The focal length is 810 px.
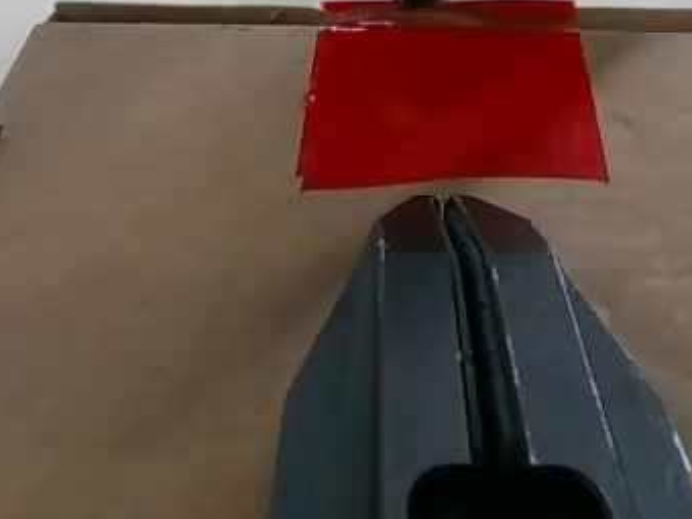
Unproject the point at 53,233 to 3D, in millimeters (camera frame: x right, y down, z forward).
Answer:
(-41, -4, 113)

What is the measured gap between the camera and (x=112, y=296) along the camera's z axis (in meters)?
0.107

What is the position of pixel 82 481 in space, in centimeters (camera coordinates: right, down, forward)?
(-2.9, 2.4, 9.1)

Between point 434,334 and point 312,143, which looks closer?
point 434,334

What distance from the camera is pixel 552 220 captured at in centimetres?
11.0

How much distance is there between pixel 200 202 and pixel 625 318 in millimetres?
60

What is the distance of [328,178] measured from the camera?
0.371 feet

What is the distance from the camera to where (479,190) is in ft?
0.375

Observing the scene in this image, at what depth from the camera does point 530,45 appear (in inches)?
5.04

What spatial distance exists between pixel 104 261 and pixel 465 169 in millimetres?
52

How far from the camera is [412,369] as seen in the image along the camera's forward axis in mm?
62

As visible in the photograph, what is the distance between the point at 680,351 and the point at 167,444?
6.2 centimetres

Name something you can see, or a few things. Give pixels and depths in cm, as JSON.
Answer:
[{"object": "red tape", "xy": [452, 106], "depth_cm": 11.9}]

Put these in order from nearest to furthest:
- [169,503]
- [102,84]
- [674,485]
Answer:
1. [674,485]
2. [169,503]
3. [102,84]

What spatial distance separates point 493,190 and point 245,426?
49 mm

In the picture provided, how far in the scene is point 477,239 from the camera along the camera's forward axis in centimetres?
8.4

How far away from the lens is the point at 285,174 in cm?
11.4

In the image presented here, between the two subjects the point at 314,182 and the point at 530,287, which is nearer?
the point at 530,287
